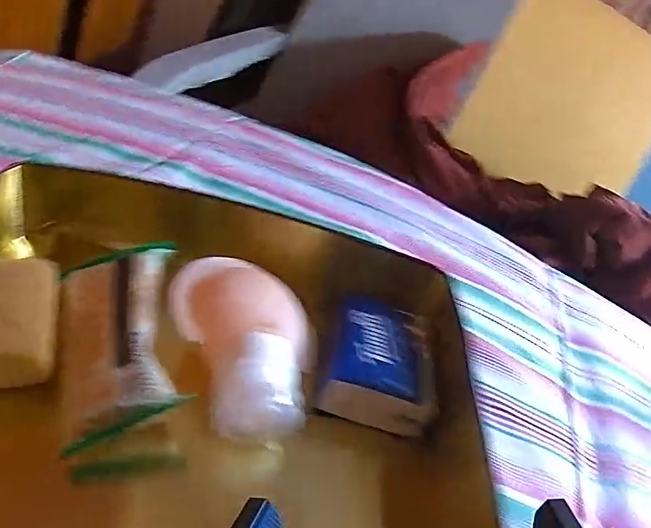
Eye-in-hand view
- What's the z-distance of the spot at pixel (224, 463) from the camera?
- 7.8 in
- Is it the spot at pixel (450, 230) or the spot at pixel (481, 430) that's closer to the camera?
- The spot at pixel (481, 430)
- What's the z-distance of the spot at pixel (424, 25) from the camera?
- 34.0 in
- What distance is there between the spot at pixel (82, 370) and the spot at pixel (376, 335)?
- 5.6 in
